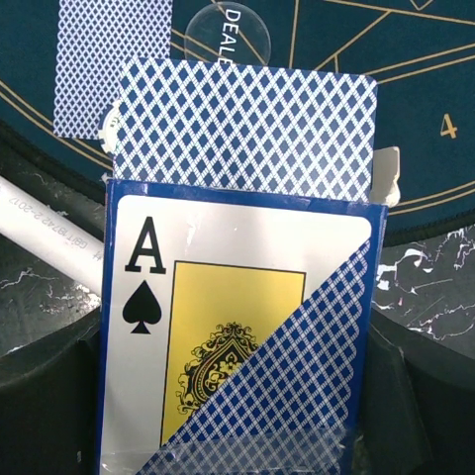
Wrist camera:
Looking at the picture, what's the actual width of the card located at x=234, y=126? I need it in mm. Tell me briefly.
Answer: The card located at x=234, y=126 has a width of 30 millimetres.
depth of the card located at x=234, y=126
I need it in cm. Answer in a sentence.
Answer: The z-distance from the camera to the card located at x=234, y=126 is 10 centimetres.
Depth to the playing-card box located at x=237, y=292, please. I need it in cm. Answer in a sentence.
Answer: The playing-card box located at x=237, y=292 lies at roughly 10 centimetres from the camera.
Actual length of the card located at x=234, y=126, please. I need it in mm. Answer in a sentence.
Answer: The physical length of the card located at x=234, y=126 comes to roughly 61 millimetres.
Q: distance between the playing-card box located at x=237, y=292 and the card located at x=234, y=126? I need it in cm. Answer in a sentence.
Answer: The distance from the playing-card box located at x=237, y=292 to the card located at x=234, y=126 is 4 centimetres.
